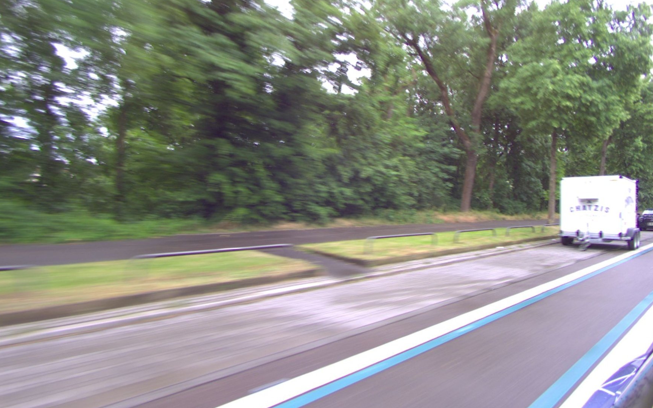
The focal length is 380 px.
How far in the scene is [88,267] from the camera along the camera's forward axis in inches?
248

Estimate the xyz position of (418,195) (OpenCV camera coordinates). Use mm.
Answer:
(5113, -476, 21201)

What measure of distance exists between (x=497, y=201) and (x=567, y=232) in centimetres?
1612

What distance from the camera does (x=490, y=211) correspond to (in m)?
26.8

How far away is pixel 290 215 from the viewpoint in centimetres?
1509

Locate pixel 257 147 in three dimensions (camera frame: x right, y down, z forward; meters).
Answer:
(-2.55, -2.02, 13.76)

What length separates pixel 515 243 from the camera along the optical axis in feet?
45.4

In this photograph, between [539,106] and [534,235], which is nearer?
[534,235]

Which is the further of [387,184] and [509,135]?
[509,135]

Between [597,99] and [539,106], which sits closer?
[597,99]

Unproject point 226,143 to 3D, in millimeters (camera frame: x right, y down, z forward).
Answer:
(-3114, -1803, 11461)

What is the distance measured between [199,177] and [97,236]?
16.5ft

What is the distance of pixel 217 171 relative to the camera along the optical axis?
12631mm

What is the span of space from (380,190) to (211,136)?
8863 millimetres

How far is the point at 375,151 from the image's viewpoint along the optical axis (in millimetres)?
17759

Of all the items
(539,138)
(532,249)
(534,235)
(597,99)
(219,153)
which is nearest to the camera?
(219,153)

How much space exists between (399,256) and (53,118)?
2087cm

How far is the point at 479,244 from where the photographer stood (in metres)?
12.0

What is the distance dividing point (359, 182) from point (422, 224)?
163 inches

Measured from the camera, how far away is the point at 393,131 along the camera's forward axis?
18.7m

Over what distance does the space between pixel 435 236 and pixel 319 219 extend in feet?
15.8

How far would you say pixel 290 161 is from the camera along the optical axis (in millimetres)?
14462

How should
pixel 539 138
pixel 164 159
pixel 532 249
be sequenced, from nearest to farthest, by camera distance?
pixel 532 249
pixel 164 159
pixel 539 138
